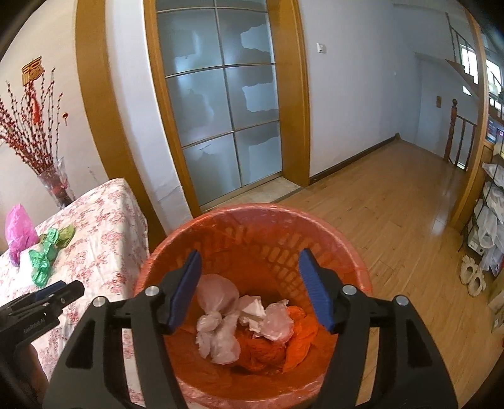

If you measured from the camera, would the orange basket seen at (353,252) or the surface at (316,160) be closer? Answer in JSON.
{"estimate": "orange basket seen at (353,252)"}

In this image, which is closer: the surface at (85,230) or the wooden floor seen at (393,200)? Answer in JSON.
{"estimate": "surface at (85,230)"}

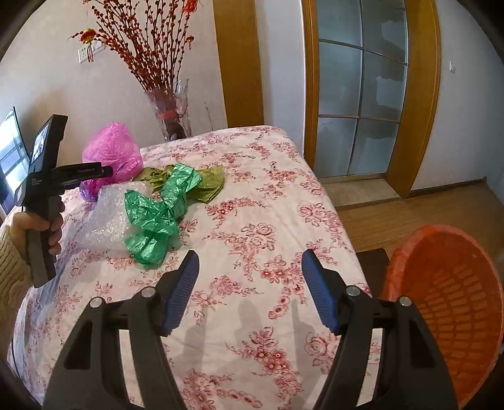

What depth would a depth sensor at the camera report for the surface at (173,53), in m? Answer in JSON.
{"estimate_m": 0.37}

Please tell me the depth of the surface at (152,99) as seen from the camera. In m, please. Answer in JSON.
{"estimate_m": 0.42}

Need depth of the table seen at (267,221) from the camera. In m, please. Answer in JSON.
{"estimate_m": 0.21}

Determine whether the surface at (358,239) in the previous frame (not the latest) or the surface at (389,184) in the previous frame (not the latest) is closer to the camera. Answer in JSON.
{"estimate": "surface at (358,239) in the previous frame (not the latest)"}

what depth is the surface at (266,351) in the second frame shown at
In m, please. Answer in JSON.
{"estimate_m": 0.11}

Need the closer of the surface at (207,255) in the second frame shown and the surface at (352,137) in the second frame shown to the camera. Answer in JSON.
{"estimate": "surface at (207,255) in the second frame shown"}

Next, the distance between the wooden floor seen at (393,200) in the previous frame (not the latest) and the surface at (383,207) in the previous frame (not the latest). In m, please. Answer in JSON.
{"estimate_m": 0.18}

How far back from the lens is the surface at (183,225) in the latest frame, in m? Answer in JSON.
{"estimate_m": 0.22}

